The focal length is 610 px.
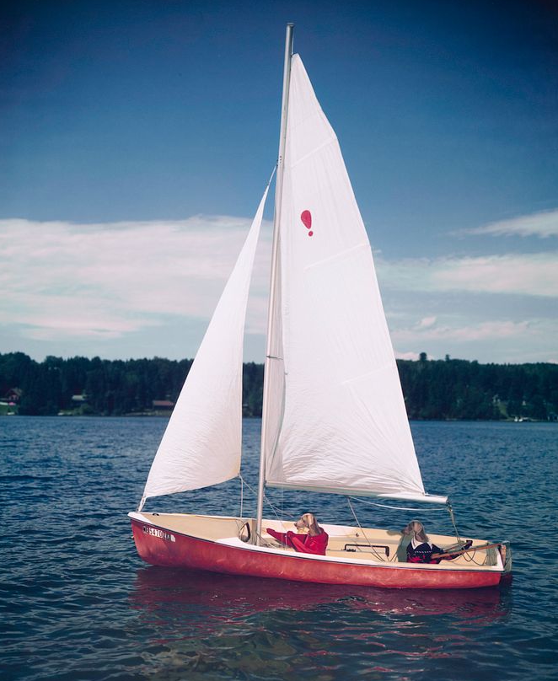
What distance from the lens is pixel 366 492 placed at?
15451 millimetres

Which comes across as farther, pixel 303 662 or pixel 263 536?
pixel 263 536

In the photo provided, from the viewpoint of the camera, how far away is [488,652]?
38.9 ft

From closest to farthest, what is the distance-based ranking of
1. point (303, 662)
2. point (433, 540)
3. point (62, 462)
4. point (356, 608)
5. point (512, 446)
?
point (303, 662) < point (356, 608) < point (433, 540) < point (62, 462) < point (512, 446)

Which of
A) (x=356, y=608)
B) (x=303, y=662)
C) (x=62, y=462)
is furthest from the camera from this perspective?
(x=62, y=462)

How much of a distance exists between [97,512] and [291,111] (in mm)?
17706

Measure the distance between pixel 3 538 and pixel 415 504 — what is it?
19.6 meters

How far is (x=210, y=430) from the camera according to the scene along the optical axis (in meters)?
15.8

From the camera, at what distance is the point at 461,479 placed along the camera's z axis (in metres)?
38.0

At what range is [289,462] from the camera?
15.6m

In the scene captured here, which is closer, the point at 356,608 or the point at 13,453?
the point at 356,608

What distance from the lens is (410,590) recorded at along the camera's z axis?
1478 centimetres

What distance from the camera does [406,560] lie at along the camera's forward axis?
49.2 feet

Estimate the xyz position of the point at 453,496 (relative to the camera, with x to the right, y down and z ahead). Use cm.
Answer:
(894, 803, 3134)

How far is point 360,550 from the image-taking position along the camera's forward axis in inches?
645

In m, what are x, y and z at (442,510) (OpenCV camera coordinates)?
(7.59, 7.87, 28.27)

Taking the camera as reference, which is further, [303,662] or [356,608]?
[356,608]

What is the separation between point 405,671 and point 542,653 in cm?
305

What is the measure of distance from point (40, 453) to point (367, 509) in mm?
31749

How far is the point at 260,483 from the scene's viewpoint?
50.2 feet

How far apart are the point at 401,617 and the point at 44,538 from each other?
12.4m

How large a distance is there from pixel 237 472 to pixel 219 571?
2495 mm

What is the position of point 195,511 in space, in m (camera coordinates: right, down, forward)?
(-3.48, 7.16, 25.63)
